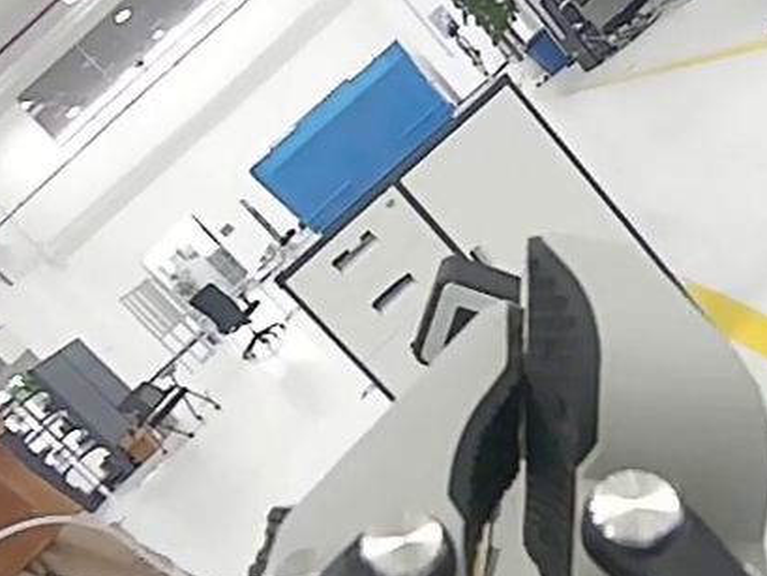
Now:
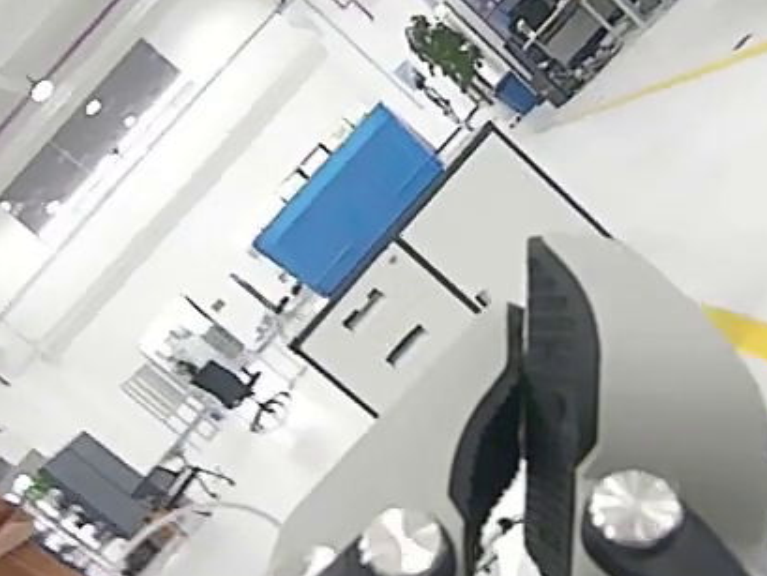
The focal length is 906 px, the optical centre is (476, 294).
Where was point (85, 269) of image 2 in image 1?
[98, 177]
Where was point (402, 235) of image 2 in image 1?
[402, 180]
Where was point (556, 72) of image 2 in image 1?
[589, 35]
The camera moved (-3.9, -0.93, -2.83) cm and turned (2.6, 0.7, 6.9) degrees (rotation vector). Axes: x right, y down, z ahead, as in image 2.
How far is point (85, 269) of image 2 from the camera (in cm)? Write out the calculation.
Match in image 1: (98, 177)
Lens distortion: too large to triangulate
Depth ≈ 609.0 cm
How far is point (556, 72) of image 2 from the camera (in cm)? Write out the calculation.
Match in image 1: (589, 35)
Lens distortion: small
Corrected for the turn = (589, 35) rotated by (-2.6, -0.7, -6.9) degrees = (547, 68)
Parallax in x = 547 - 556 = -9 px, too small to triangulate
Depth ≈ 624.3 cm
